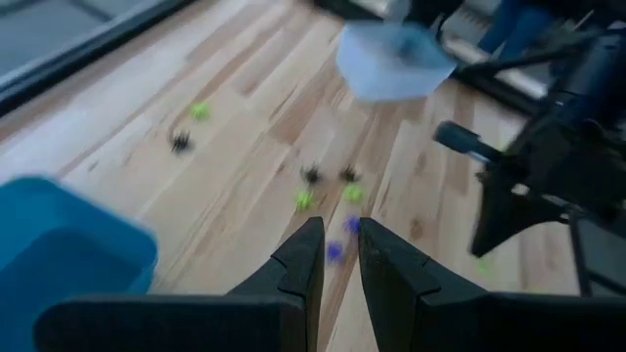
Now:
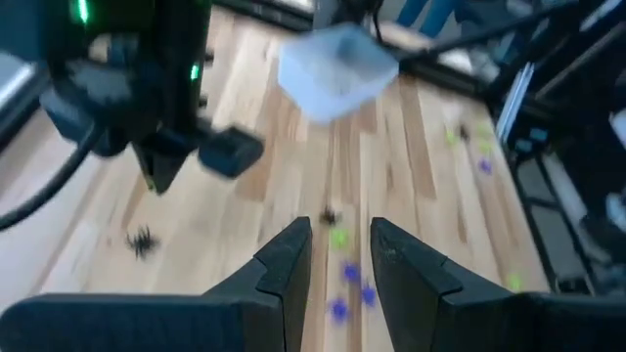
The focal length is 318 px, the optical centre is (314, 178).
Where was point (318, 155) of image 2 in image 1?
[354, 126]
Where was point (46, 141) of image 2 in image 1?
[136, 57]
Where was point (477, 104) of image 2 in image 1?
hidden
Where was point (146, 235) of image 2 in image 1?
[185, 137]
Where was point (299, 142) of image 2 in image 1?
[340, 111]
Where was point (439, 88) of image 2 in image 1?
[501, 105]
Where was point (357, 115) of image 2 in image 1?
[404, 105]
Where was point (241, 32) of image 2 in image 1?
[315, 20]
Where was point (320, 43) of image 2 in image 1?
[383, 36]
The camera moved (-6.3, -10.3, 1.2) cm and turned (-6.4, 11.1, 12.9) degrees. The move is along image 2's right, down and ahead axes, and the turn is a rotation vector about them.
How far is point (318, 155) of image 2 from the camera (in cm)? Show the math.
In image 1: (354, 126)
Lens distortion: small
With the camera's turn undone = (354, 126) rotated by (6.4, -11.1, -12.9) degrees = (276, 88)
Shift in y = 88 - 155 = -67 px
Pixels from centre = 88 - 178 = -90 px
Depth = (focal length * move down - pixels from centre * move ahead) / shift = (318 * (-10.3) - (-90) * 1.2) / (-67) = (-3275.4 - (-108)) / (-67) = -3167.4 / (-67) = 47.3 cm
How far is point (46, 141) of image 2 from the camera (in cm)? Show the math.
In image 1: (136, 57)
Lens distortion: small
With the camera's turn undone = (136, 57) rotated by (6.4, -11.1, -12.9) degrees = (-1, 52)
Shift in y = 52 - 141 = -89 px
Pixels from centre = 52 - 178 = -126 px
Depth = (focal length * move down - pixels from centre * move ahead) / shift = (318 * (-10.3) - (-126) * 1.2) / (-89) = (-3275.4 - (-151.2)) / (-89) = -3124.2 / (-89) = 35.1 cm
